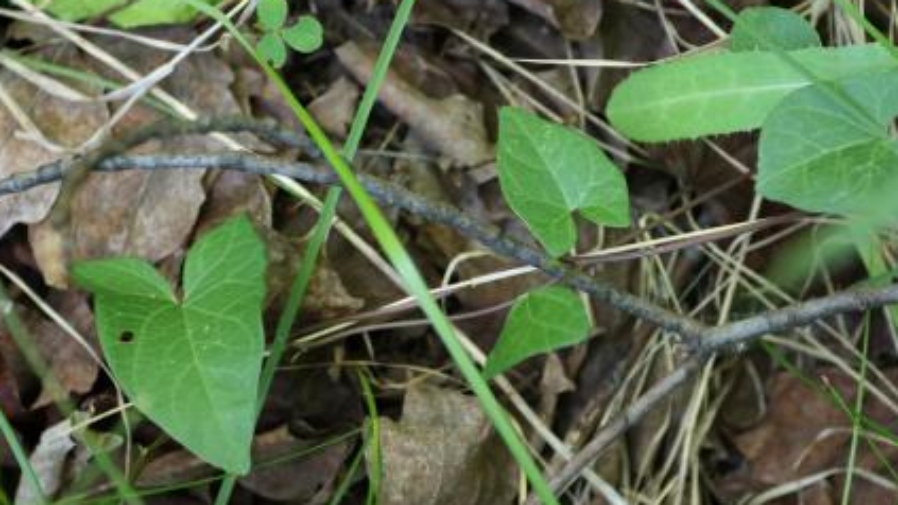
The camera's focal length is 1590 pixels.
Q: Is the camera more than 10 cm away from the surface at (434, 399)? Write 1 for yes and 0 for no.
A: 1
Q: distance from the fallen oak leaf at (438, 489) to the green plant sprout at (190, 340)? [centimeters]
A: Roughly 6.7 cm.
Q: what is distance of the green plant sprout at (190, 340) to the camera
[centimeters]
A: Roughly 29.5 cm.
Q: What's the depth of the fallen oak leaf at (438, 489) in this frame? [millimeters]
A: Roughly 333 mm.
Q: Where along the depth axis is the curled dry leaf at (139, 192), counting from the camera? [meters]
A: Roughly 0.343 m.
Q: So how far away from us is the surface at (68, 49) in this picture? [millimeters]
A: Roughly 353 mm.
